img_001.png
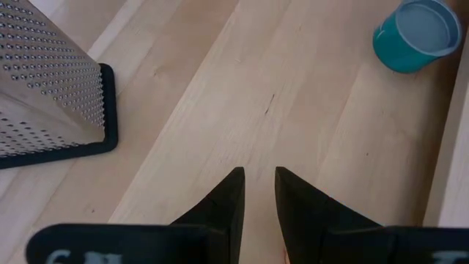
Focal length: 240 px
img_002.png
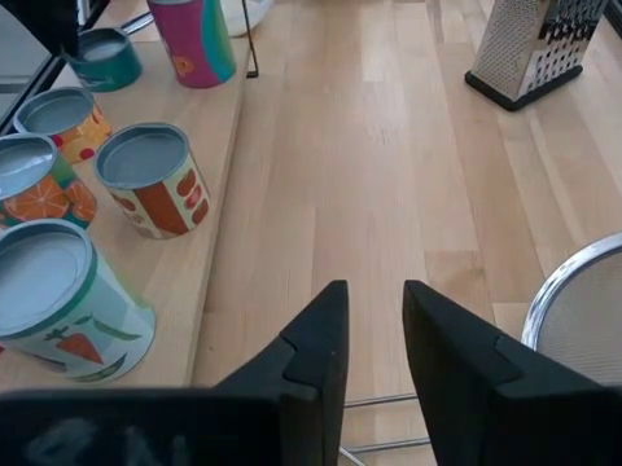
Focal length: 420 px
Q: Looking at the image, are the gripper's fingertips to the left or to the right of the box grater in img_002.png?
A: Left
